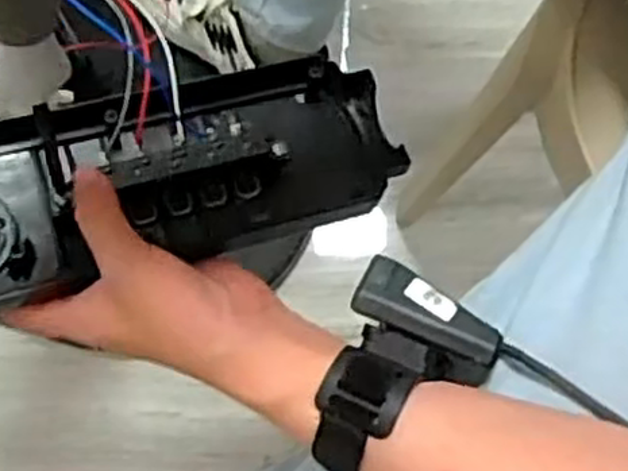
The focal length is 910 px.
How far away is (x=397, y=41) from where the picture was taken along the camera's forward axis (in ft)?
3.394

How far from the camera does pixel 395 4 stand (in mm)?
1041

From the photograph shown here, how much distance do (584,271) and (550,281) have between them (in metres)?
0.016

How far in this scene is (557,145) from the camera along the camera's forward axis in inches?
22.06

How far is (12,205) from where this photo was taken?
1.453 feet

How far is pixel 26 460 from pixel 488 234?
21.21 inches

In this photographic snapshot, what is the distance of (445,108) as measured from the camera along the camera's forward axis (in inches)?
39.41

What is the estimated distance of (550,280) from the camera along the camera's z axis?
1.447ft

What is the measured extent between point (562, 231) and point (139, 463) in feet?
2.002

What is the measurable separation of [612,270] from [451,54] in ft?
2.073

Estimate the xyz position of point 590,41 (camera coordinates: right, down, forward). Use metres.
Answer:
(0.165, -0.116, 0.544)

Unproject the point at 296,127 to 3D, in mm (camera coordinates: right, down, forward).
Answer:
(-9, -58, 491)

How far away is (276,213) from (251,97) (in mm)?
73

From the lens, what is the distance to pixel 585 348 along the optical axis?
41.1 centimetres

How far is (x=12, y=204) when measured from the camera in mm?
443

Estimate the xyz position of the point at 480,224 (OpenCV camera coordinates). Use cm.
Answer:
(17.8, -1.1, 97.8)

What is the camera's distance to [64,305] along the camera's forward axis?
41.9 cm
